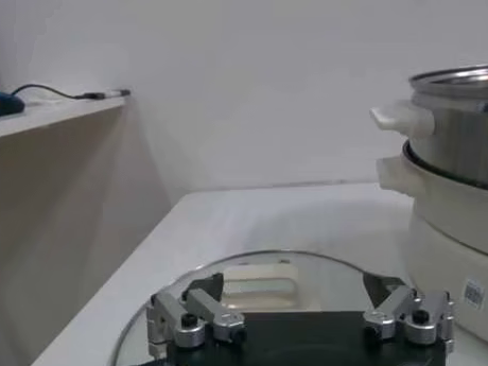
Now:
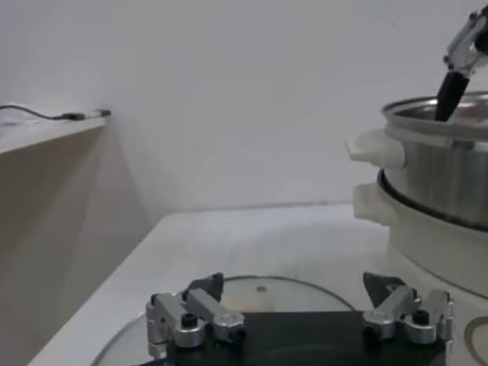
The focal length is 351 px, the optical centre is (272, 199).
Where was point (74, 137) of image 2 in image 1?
[95, 117]
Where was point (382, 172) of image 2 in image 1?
[408, 144]
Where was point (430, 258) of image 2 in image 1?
[457, 226]
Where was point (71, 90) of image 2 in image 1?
[91, 70]
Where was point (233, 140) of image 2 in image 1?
[252, 119]
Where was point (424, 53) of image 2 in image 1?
[447, 27]
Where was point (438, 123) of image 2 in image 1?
[470, 87]
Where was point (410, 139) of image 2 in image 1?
[439, 106]
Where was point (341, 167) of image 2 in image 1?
[359, 145]
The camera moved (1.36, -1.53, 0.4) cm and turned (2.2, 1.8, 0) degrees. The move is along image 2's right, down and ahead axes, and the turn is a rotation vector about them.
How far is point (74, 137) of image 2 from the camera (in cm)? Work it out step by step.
In image 1: (95, 117)
Lens distortion: small
With the camera's turn undone = (95, 117) rotated by (-2.2, -1.8, 0) degrees = (82, 130)
Parallax in x = 82 - 74 = 8 px, too small to triangulate
Depth by eye ≈ 70.5 cm
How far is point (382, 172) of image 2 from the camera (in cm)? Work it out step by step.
In image 1: (408, 144)
Lens distortion: small
With the camera's turn undone = (408, 144) rotated by (-2.2, -1.8, 0) degrees = (395, 158)
Parallax in y = 158 - 172 = -14 px
Pixels from centre = 158 - 199 = -41 px
Depth = (focal length × move down - pixels from centre × move ahead) / parallax = (351 × (-1.53) - (-41) × 0.4) / (-14) = (-537.03 - (-16.4)) / (-14) = -520.63 / (-14) = 37.2 cm
